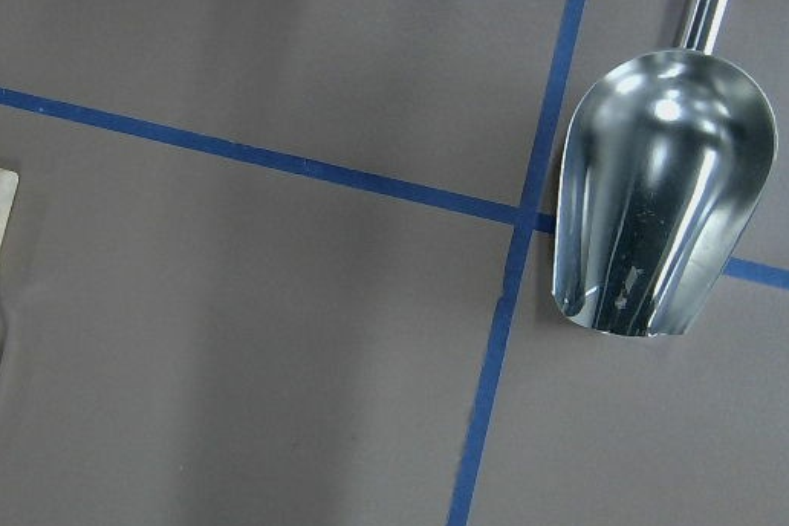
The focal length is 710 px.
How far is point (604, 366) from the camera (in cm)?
37.5
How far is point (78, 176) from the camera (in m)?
0.416
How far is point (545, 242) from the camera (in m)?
0.386
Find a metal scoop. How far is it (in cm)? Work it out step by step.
Location: (670, 150)
Edges: (617, 68), (776, 147)
Span in the image = √((776 − 617)² + (147 − 68)²) = 178 px
True span ≈ 8.3 cm
Depth = focal length × true span ÷ span in the image = 710 × 8.3 ÷ 178 = 33.1 cm
